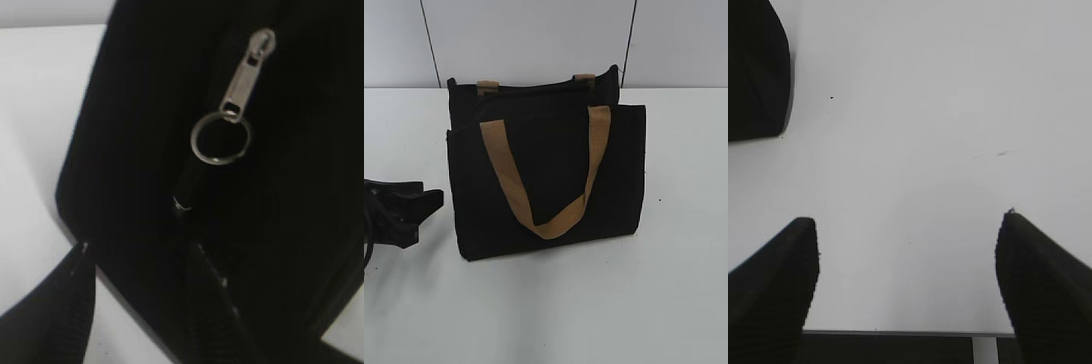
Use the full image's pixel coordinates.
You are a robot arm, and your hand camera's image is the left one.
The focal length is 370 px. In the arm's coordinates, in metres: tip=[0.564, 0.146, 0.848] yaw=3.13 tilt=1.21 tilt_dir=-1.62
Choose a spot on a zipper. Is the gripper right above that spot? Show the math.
Zipper: pixel (243, 84)
Spot straight below the gripper: (121, 363)
Offset right in the picture: about 0.032 m
Offset up in the picture: about 0.052 m
Picture right, in the arm's axes = (cos(yaw), sin(yaw)) = (cos(3.13), sin(3.13)) = (-1.000, 0.012)
Picture up, in the arm's axes = (-sin(yaw), cos(yaw)) = (-0.012, -1.000)
Move = offset right * picture right + offset up * picture up = 0.032 * (-1.000, 0.012) + 0.052 * (-0.012, -1.000) = (-0.033, -0.052) m
New position = tip + move = (0.564, 0.146) + (-0.033, -0.052) = (0.531, 0.094) m
Length of the move = sqrt((-0.033)^2 + (-0.052)^2) = 0.062 m
Lined up (within 0.02 m)? 0.062 >= 0.02, so no
